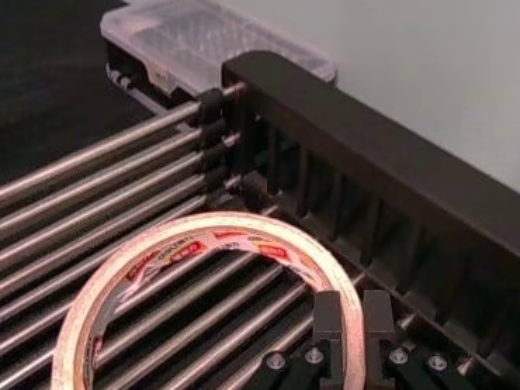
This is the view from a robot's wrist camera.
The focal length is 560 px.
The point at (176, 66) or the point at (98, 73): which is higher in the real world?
point at (176, 66)
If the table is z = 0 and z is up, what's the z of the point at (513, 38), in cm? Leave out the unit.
9.6
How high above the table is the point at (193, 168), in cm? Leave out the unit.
3.0
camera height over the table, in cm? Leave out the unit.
22.4
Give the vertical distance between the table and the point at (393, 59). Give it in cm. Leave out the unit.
5.5
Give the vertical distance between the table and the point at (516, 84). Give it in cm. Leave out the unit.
7.3
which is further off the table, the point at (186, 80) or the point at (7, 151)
point at (186, 80)
